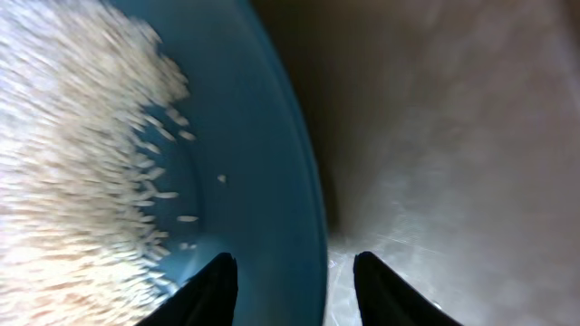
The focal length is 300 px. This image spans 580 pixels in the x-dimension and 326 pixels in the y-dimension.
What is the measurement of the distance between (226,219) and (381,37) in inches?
3.22

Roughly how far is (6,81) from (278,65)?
8.9 centimetres

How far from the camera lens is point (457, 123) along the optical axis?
102 mm

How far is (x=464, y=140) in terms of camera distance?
10.3 cm

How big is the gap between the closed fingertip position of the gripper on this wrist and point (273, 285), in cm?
1.5

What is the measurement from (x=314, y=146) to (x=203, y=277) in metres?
0.053

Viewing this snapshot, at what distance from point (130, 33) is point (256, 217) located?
7.3 cm

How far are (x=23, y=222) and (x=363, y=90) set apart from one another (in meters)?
0.128

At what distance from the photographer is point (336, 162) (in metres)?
0.106

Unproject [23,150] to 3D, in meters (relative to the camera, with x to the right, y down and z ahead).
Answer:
(-0.091, -0.004, 0.099)

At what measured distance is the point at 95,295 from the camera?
10.8 cm

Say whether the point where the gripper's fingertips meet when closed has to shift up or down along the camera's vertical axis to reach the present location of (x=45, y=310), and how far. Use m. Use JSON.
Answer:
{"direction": "down", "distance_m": 0.021}

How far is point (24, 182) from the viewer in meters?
0.101

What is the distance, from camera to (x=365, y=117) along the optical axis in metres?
0.103

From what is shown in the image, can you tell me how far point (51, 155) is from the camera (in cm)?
10.0

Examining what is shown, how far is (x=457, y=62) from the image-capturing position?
3.88 inches

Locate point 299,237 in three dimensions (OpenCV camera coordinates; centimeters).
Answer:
(0.3, 2.6, 10.3)

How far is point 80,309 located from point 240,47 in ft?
0.366

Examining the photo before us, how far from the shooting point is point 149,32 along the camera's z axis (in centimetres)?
9.4

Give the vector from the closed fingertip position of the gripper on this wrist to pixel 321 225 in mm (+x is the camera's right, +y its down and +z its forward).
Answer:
(11, -11, 9)

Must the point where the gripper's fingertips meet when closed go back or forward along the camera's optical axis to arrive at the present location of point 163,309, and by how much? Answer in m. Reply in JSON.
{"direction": "back", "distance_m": 0.034}

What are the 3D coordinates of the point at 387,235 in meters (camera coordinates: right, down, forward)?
(0.036, 0.027, 0.110)
